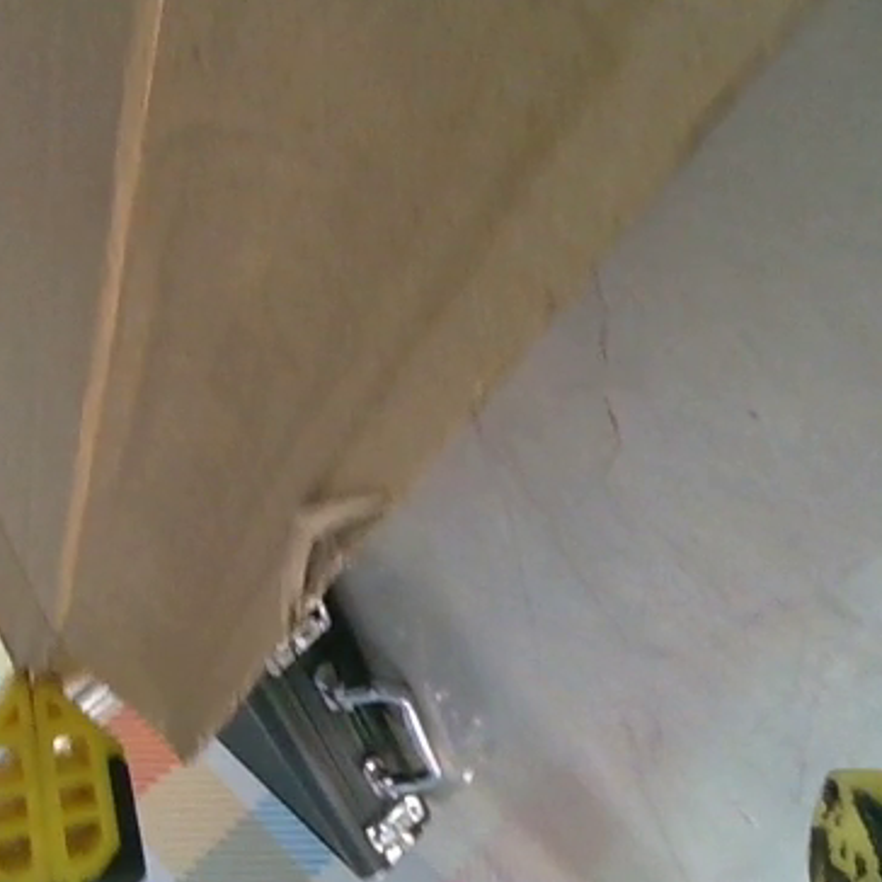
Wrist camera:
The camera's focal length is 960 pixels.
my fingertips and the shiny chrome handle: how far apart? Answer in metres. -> About 0.412 metres straight-line.
